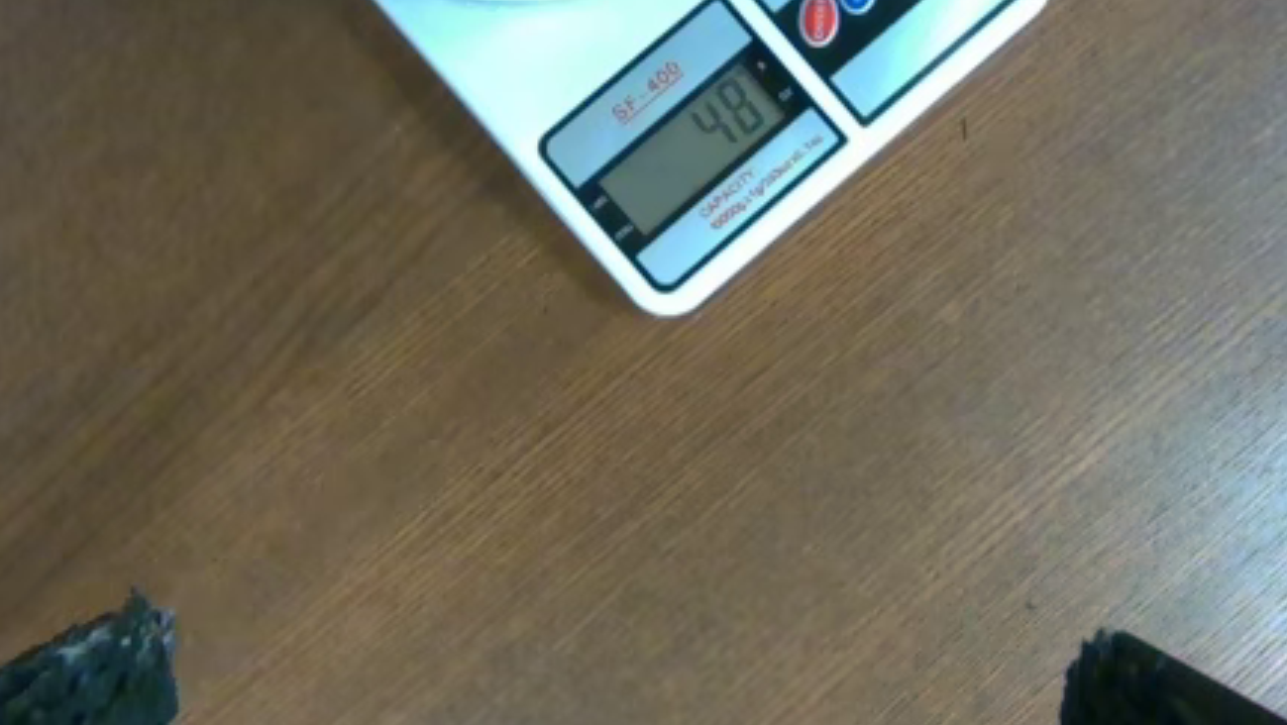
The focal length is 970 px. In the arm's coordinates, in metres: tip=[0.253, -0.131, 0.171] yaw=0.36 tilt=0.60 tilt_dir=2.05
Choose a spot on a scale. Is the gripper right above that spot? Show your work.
Scale: at (697, 66)
Going straight down, the gripper lands at: (678, 542)
Gap right in the image ≈ 0.005 m
Gap up in the image ≈ 0.132 m
Image right, in the arm's axes = (cos(yaw), sin(yaw)) = (cos(0.36), sin(0.36)) = (0.936, 0.352)
Image up, in the arm's axes = (-sin(yaw), cos(yaw)) = (-0.352, 0.936)
Move = gap right · image right + gap up · image up = 0.005 · (0.936, 0.352) + 0.132 · (-0.352, 0.936) = (-0.042, 0.125) m
Goal = tip + move = (0.253, -0.131) + (-0.042, 0.125) = (0.211, -0.006) m
Distance to move = √((-0.042)² + 0.125²) = 0.132 m
Lined up (within 0.02 m)? 0.132 ≥ 0.02, so no
